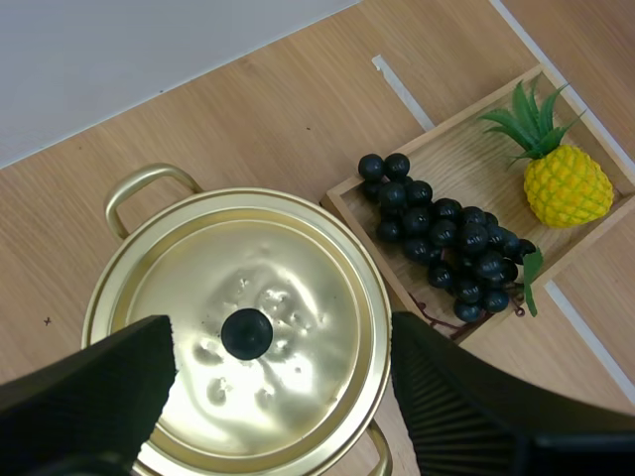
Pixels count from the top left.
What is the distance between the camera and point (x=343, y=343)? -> 22.9cm
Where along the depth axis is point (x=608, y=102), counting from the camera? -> 40.8cm
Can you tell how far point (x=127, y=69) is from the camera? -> 31.9cm
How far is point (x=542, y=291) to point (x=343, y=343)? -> 21.5cm
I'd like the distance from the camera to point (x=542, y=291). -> 34.1cm
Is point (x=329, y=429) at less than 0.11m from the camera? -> no
